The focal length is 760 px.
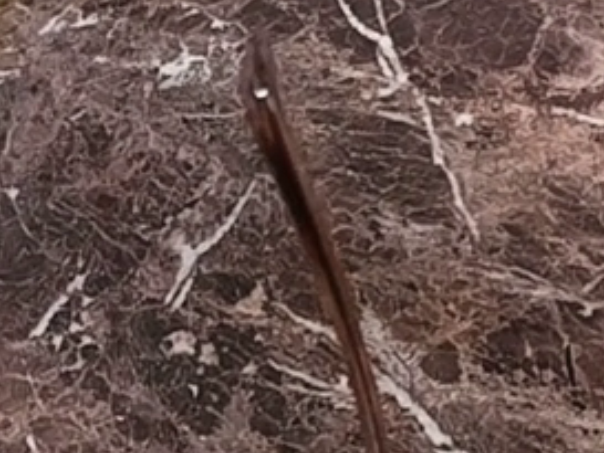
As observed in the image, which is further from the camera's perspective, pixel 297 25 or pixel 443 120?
pixel 297 25

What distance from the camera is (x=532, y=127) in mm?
328

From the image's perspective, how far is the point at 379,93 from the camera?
1.177ft

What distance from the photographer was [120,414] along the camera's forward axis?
31.1 cm

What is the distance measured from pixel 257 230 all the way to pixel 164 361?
7.1 centimetres

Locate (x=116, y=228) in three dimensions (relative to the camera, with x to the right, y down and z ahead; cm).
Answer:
(-9.0, 0.1, 36.0)

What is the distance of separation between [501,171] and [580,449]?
12.6 cm

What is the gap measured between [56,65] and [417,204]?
24.5 cm

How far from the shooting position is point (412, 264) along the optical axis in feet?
1.016

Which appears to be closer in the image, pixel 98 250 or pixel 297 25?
pixel 98 250

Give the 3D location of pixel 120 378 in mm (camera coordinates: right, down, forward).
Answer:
(-79, 65, 319)

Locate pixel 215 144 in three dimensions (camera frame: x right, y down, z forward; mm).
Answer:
(-42, -40, 369)

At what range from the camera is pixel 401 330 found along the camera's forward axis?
0.296m

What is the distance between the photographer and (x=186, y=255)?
0.341 metres

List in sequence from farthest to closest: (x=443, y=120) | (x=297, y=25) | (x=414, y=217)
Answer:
(x=297, y=25), (x=443, y=120), (x=414, y=217)

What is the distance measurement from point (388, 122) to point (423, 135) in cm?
1.9

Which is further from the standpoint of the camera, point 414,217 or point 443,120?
point 443,120

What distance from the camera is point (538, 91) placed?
33.6cm

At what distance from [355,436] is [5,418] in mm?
163

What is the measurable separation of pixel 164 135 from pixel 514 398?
0.710 feet

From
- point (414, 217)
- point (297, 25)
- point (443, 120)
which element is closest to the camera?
point (414, 217)

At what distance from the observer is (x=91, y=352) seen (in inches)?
12.95

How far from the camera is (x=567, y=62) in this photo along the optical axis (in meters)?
0.340
